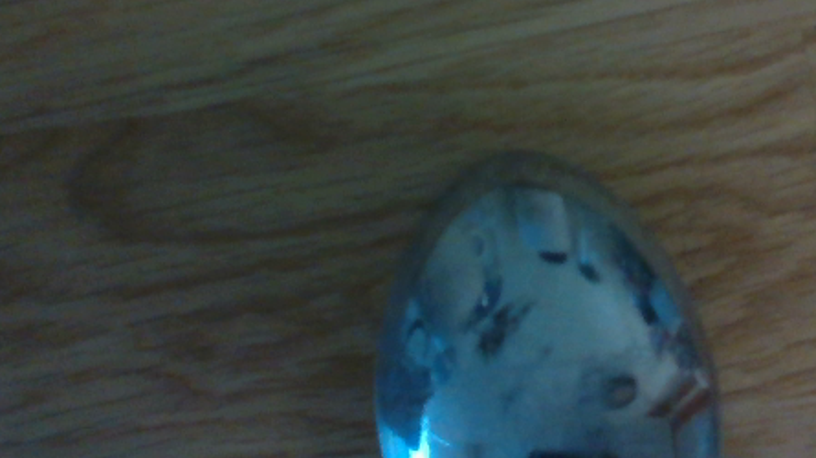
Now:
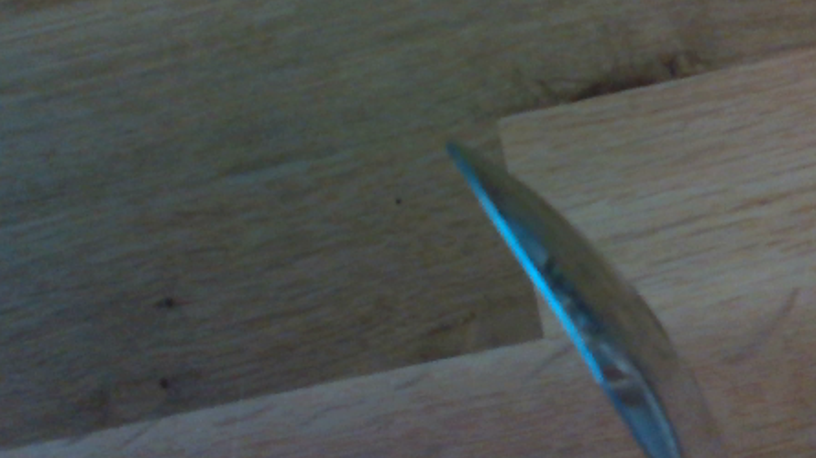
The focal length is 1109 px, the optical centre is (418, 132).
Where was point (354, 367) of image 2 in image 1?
out of view
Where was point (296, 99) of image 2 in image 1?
out of view
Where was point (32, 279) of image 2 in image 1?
out of view
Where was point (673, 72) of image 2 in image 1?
out of view
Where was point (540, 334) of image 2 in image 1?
out of view
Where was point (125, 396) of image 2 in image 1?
out of view
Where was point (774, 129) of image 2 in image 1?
out of view
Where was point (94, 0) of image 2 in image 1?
out of view
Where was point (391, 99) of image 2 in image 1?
out of view
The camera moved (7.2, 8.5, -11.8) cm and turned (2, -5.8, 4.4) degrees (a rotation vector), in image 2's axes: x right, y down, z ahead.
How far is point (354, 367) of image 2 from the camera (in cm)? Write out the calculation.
In image 1: out of view, so can't triangulate
Estimated depth ≈ 24.3 cm
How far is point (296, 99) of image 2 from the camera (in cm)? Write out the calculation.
In image 1: out of view, so can't triangulate
Estimated depth ≈ 25.8 cm
